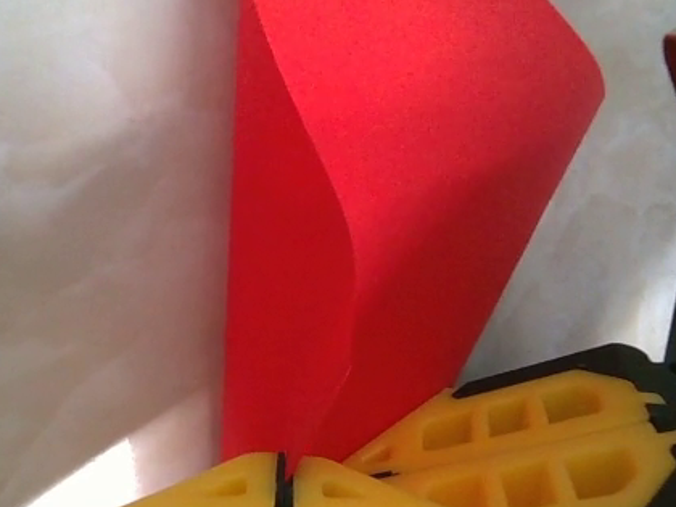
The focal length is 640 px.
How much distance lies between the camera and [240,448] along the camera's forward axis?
110mm

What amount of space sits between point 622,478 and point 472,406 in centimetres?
3.2

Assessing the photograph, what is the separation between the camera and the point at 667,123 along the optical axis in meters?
0.197

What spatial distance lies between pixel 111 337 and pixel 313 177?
4.3cm

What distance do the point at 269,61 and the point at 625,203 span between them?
0.126 metres

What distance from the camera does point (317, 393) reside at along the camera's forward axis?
10.8 centimetres

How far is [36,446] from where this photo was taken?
3.67 inches

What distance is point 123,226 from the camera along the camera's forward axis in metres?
0.097

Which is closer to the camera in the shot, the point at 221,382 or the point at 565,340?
the point at 221,382

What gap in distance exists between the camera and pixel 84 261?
0.094 meters

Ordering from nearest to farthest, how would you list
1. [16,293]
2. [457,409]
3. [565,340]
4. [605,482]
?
[16,293], [605,482], [457,409], [565,340]

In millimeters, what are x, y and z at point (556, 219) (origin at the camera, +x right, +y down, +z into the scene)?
(56, -9, 169)

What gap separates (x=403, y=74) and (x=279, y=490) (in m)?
0.081

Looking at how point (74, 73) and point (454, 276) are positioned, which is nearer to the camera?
point (74, 73)

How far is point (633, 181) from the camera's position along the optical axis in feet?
0.623

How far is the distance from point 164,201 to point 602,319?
140 mm

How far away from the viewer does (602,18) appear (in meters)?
0.169

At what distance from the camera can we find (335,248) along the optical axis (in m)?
0.112

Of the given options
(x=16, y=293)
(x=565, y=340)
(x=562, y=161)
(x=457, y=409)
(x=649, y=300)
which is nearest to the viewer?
(x=16, y=293)

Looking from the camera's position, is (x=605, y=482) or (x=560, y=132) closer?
(x=605, y=482)

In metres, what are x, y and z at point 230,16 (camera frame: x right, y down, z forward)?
(-0.018, -0.039, 0.104)

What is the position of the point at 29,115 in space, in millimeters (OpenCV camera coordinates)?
(-44, -20, 86)

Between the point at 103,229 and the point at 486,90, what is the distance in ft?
0.277
